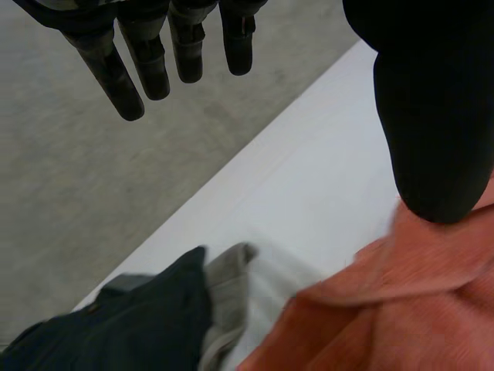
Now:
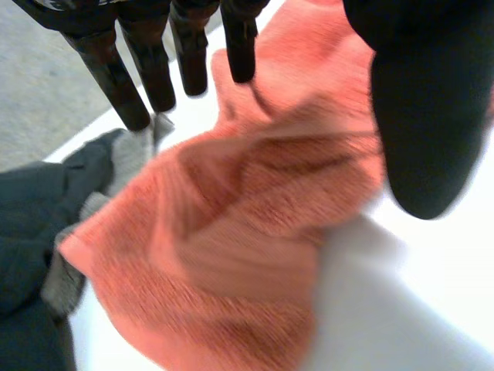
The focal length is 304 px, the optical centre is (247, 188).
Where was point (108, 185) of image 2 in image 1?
[211, 314]
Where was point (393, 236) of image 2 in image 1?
out of view
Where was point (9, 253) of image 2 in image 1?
out of view
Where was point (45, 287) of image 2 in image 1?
out of view
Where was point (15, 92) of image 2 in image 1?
[100, 210]
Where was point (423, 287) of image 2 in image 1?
out of view
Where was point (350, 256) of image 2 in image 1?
out of view
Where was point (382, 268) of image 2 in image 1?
out of view
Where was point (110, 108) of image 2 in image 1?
[175, 211]
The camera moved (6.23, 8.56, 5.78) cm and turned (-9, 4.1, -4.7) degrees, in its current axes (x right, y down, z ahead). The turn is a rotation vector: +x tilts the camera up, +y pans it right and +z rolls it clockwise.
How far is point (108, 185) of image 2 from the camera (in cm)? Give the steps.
Match in image 1: (211, 314)
Lens distortion: small
Without the rotation = (211, 314) rotated by (9, -4.1, 4.7) degrees = (183, 258)
Disparity in x = 183 - 108 = 75 px
Pixels from centre = 183 - 247 = -64 px
Depth = (focal length · move right - pixels from centre · move ahead) / disparity = (304 · 6.23 - (-64) · 5.78) / 75 = (1893.92 - (-369.92)) / 75 = 2263.84 / 75 = 30.2 cm
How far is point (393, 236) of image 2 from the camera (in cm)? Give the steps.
Match in image 1: out of view, so can't triangulate
Estimated depth ≈ 13.2 cm
